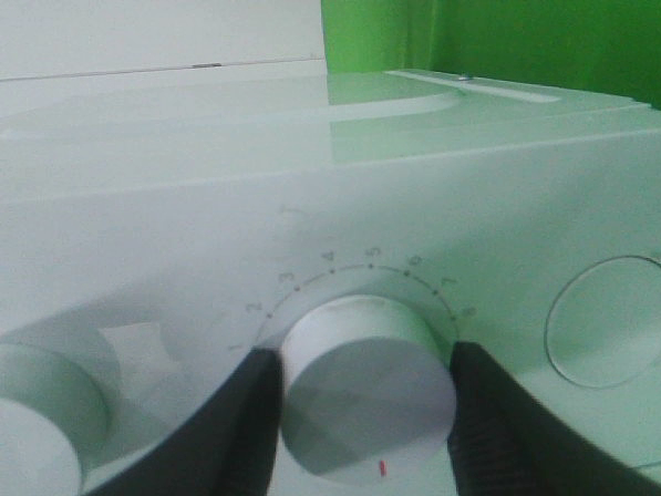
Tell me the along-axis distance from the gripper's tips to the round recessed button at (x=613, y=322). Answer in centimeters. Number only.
1.4

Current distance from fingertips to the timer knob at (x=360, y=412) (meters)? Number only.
0.013

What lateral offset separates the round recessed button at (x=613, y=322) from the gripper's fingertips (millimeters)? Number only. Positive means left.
-62

